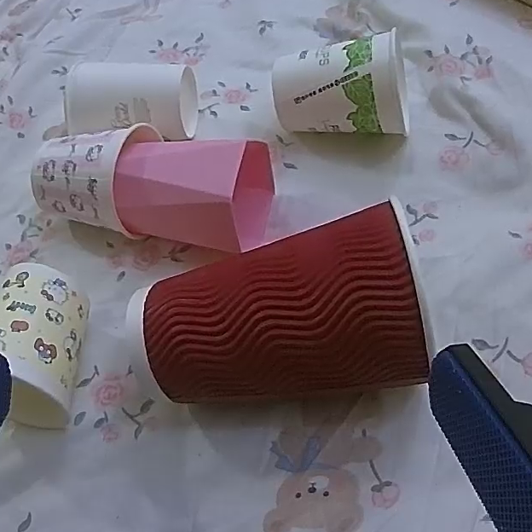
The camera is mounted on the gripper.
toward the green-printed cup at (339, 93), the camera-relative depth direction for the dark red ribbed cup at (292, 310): farther
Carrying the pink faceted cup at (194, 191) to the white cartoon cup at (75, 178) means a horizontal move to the left in the frame.
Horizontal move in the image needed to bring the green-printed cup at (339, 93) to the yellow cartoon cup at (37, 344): left.
